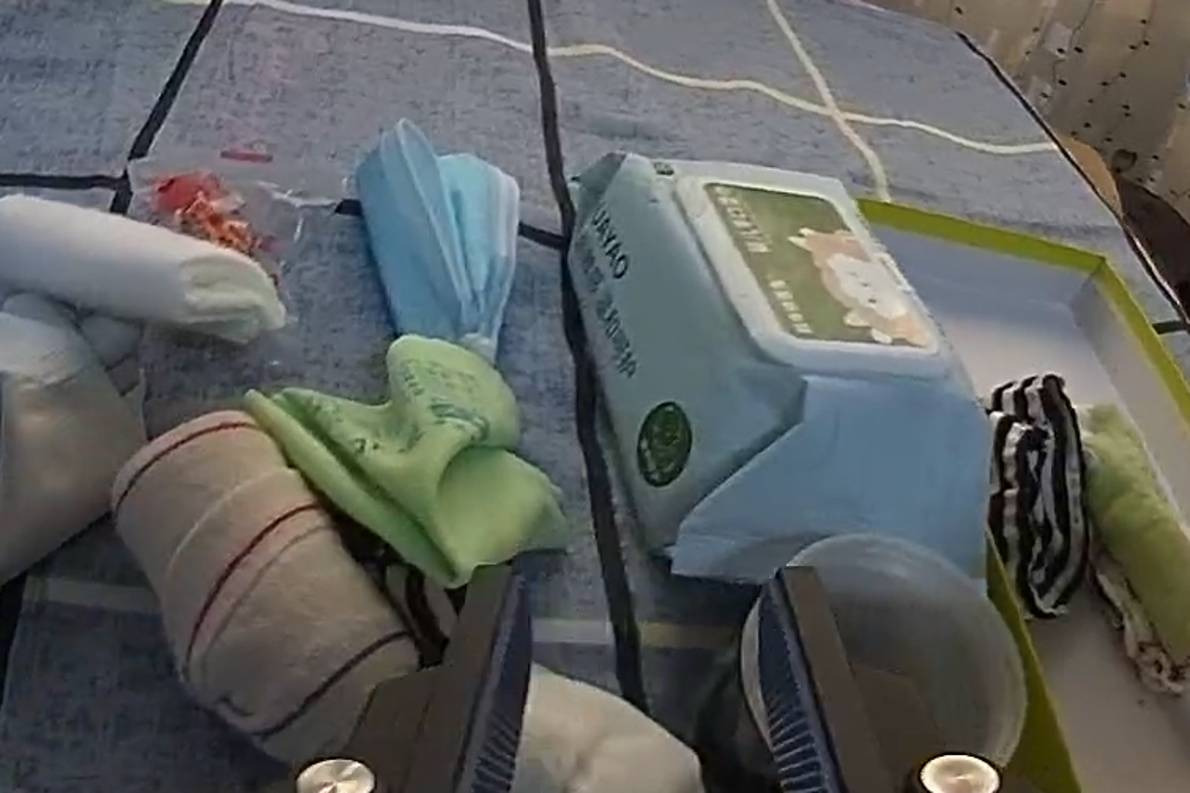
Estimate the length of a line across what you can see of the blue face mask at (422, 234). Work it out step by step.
True span ≈ 5.1 cm
Endpoints: (364, 221), (514, 256)
Apparent span = √((514 - 364)² + (256 - 221)²) = 154 px
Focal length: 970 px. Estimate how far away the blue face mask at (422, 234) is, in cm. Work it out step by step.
Depth = focal length × true span / apparent span = 970 × 5.1 / 154 = 32.1 cm
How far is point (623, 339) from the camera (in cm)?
29.7
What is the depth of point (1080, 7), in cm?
76.6
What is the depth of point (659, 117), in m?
0.44
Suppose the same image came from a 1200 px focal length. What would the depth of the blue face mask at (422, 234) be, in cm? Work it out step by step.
Depth = focal length × true span / apparent span = 1200 × 5.1 / 154 = 39.7 cm
